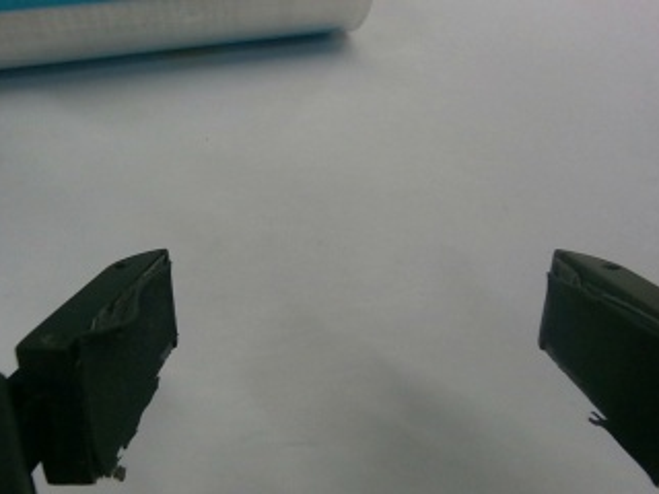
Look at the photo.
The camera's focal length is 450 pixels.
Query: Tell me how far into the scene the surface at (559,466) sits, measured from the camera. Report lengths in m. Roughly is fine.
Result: 0.12 metres.
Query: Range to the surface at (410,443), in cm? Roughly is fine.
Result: 12 centimetres.
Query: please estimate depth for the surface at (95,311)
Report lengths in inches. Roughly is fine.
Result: 3 inches.
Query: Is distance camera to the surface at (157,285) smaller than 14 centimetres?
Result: Yes.
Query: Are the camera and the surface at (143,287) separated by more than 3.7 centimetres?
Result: Yes.
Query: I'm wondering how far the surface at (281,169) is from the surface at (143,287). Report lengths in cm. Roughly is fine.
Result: 10 centimetres.
